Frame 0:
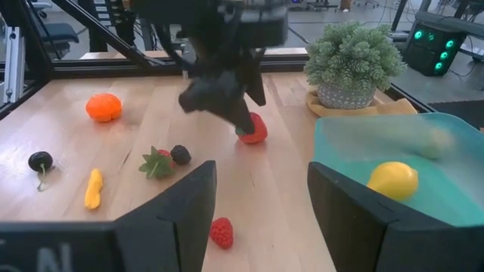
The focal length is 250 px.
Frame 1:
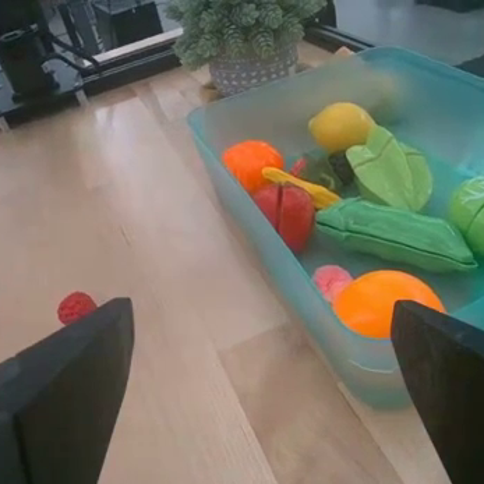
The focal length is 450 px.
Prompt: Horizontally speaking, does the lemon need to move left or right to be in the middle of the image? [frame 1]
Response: left

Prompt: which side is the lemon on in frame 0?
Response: right

